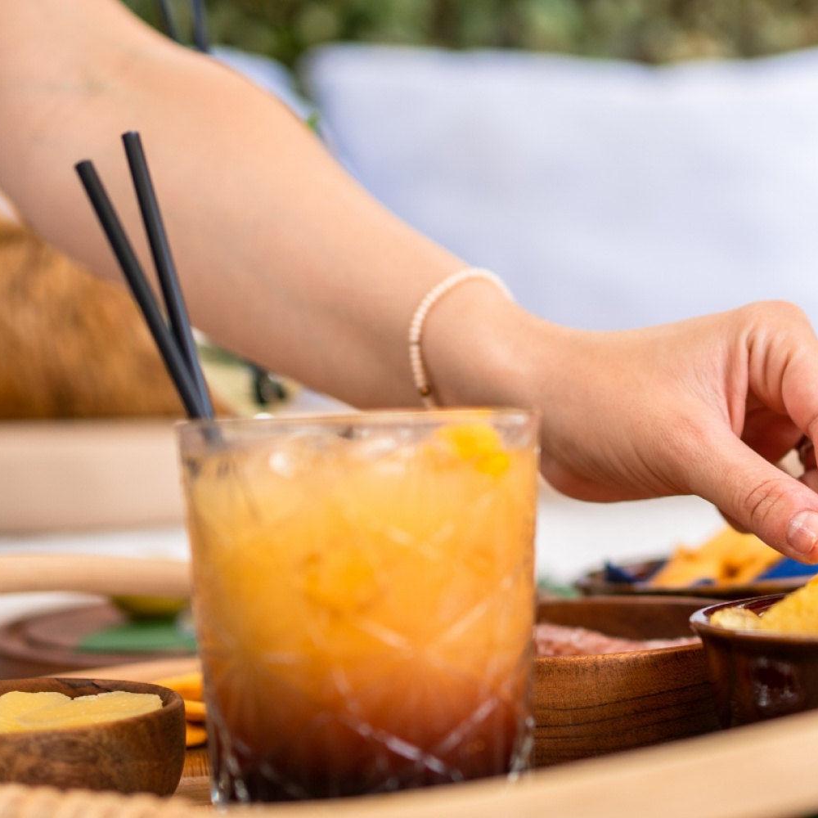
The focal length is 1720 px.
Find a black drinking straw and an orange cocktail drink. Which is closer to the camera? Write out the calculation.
Black drinking straw: pixel (164, 262), depth: about 48.0 cm
Orange cocktail drink: pixel (362, 599), depth: about 39.6 cm
Depths: 39.6 < 48.0
Closer to the camera: orange cocktail drink
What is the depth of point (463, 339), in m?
0.623
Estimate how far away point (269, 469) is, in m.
0.395
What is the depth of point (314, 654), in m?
0.400
